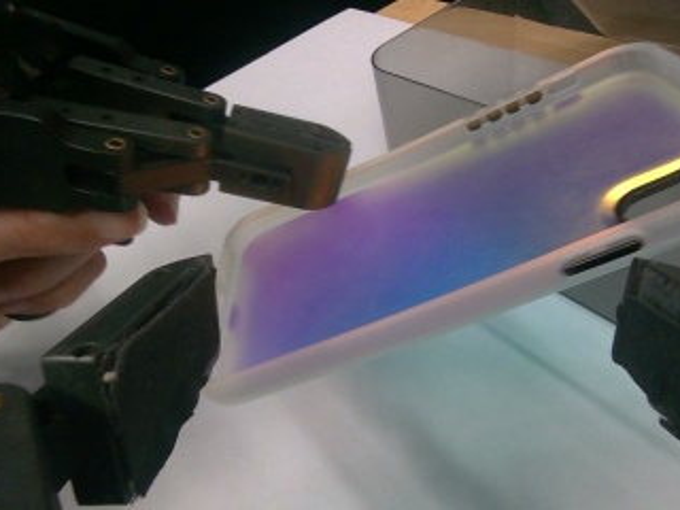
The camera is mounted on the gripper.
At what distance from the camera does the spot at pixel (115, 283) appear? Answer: Looks like 12.6 inches.
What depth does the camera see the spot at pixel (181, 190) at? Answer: About 5.6 inches from the camera.
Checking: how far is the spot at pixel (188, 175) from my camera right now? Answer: Its depth is about 5.4 inches.
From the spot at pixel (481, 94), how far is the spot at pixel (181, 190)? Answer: Straight line: 10.4 inches.
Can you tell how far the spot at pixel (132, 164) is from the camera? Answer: Close to 5.1 inches.
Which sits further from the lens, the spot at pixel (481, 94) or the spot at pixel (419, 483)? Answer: Probably the spot at pixel (481, 94).
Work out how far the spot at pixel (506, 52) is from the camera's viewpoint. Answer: About 12.9 inches.
